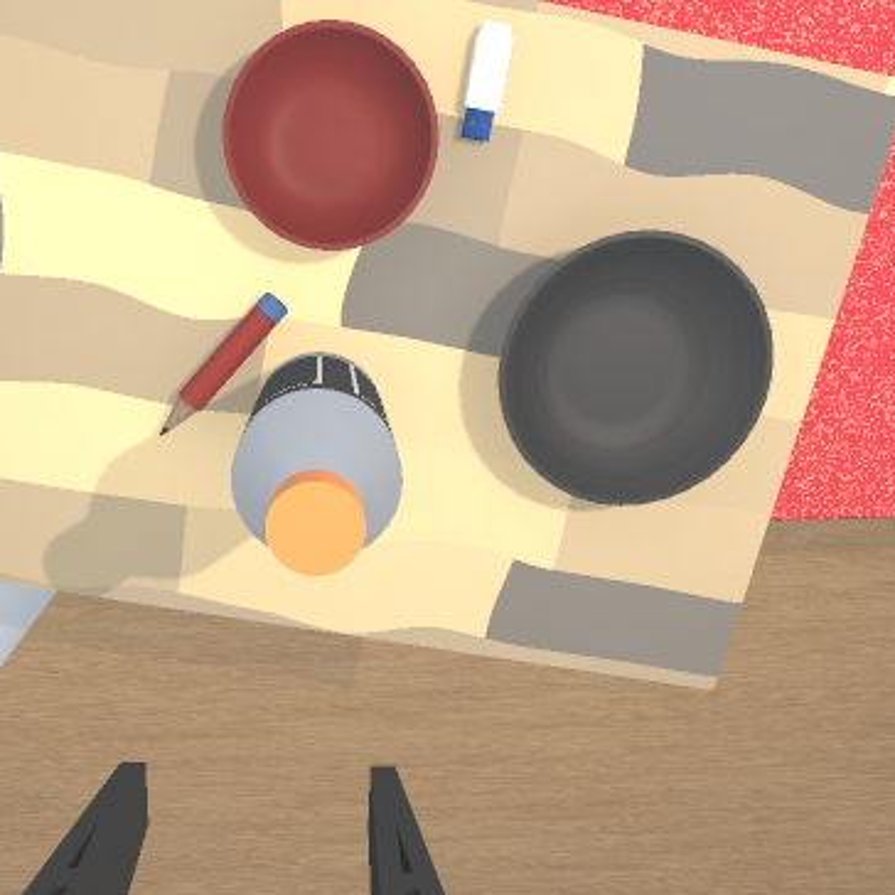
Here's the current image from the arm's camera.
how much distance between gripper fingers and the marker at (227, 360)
About 28.5 centimetres from the marker at (227, 360).
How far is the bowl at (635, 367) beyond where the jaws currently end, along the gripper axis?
About 29.3 centimetres along the axis.
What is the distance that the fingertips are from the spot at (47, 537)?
About 32.9 centimetres straight-line.
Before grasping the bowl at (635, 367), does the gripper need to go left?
no
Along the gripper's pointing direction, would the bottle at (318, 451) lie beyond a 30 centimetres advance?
no
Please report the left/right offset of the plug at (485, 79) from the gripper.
I'd say 7.6 centimetres to the right.
